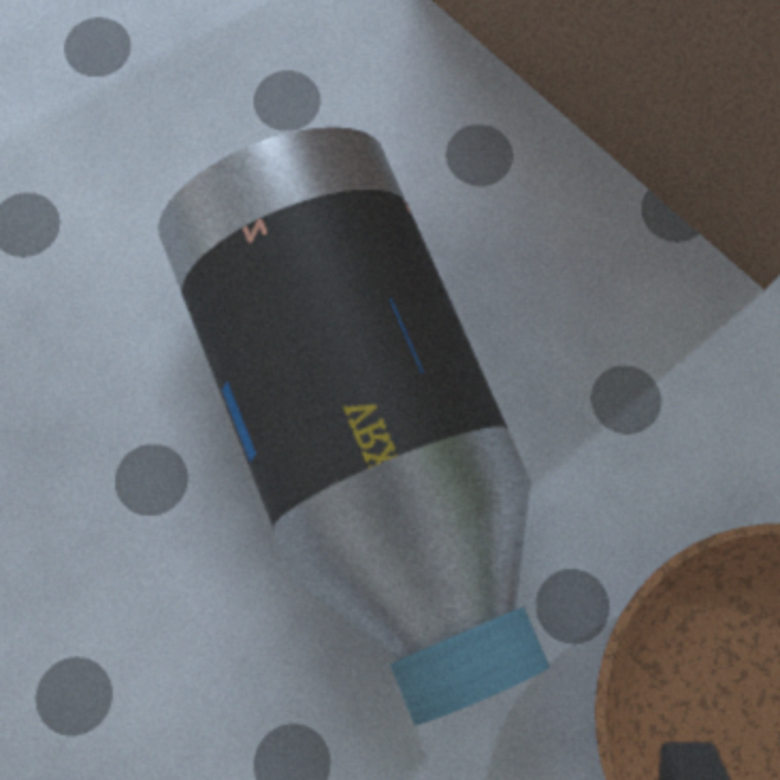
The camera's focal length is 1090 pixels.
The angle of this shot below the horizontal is 76°.
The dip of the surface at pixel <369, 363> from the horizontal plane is 6°.
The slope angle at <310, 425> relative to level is 27°.
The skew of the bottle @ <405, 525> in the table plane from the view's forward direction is 23°.
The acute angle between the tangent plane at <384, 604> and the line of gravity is 43°.
